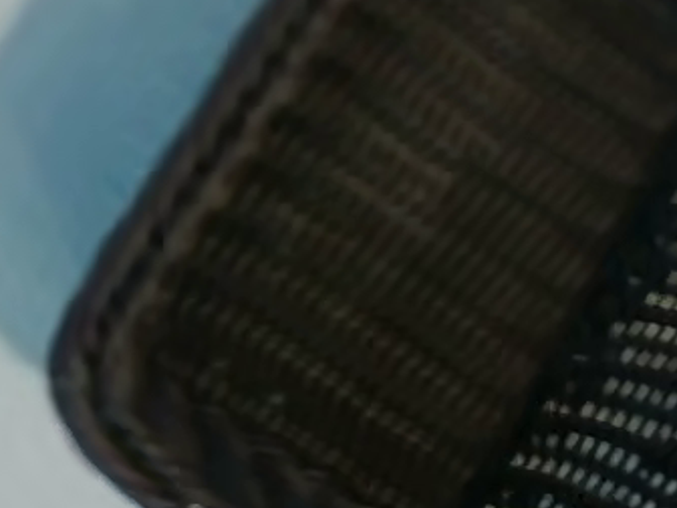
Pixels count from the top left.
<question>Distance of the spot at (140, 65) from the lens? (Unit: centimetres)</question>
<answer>27 centimetres</answer>
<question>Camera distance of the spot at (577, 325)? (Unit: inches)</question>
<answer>12 inches</answer>
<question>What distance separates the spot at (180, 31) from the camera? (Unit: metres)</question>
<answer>0.27 metres</answer>
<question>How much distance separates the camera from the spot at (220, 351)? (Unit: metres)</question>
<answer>0.27 metres</answer>
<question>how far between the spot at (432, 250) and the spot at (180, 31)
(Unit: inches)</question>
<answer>4 inches</answer>
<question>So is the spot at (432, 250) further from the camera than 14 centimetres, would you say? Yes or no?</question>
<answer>yes</answer>
